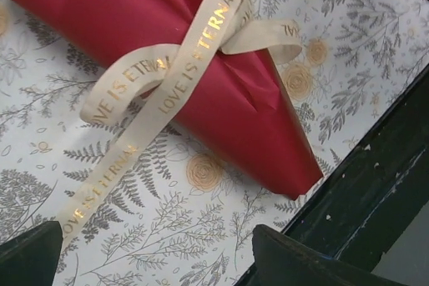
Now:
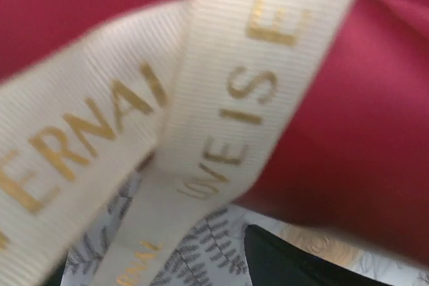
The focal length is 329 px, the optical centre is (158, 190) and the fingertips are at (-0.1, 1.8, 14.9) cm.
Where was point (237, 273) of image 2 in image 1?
[166, 178]
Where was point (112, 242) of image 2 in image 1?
[110, 148]
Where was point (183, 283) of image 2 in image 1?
[139, 178]
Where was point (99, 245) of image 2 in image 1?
[104, 149]
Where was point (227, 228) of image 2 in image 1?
[165, 154]
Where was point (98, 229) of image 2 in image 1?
[105, 141]
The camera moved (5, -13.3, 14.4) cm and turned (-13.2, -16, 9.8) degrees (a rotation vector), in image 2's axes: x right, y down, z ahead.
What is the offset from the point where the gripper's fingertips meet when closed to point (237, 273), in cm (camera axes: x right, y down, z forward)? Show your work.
Same point in image 1: (166, 178)
Lens distortion: small
Corrected for the turn = (166, 178) rotated by (13.2, 16, -9.8) degrees = (254, 88)
Shift in y = 88 - 273 = -185 px
Pixels from centre = 88 - 190 = -102 px
Depth = (focal length * move down - pixels from centre * move ahead) / shift = (329 * (-13.3) - (-102) * 14.4) / (-185) = (-4375.7 - (-1468.8)) / (-185) = -2906.9 / (-185) = 15.7 cm
Right of the camera = (x - centre x) * depth / focal length = (237 - 158) * 15.7 / 329 = 3.8 cm
Down from the camera = (y - centre y) * depth / focal length = (273 - 190) * 15.7 / 329 = 4.0 cm
Offset = (right, down, depth) - fingertips = (3.8, 4.0, 15.7) - (-0.1, 1.8, 14.9) = (3.9, 2.2, 0.8) cm
Would closing now pinch that exact spot? no
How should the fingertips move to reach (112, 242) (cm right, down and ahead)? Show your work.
Same point in image 1: (110, 148)
Lens distortion: small
Corrected for the turn = (110, 148) rotated by (13.2, 16, -9.8) degrees = (189, 69)
Shift in y = 69 - 242 = -173 px
Pixels from centre = 69 - 190 = -121 px
Depth = (focal length * move down - pixels from centre * move ahead) / shift = (329 * (-13.3) - (-121) * 14.4) / (-173) = (-4375.7 - (-1742.4)) / (-173) = -2633.3 / (-173) = 15.2 cm
Right of the camera = (x - centre x) * depth / focal length = (112 - 158) * 15.2 / 329 = -2.1 cm
Down from the camera = (y - centre y) * depth / focal length = (242 - 190) * 15.2 / 329 = 2.4 cm
Offset = (right, down, depth) - fingertips = (-2.1, 2.4, 15.2) - (-0.1, 1.8, 14.9) = (-2.0, 0.6, 0.3) cm
Would closing now pinch that exact spot? maybe
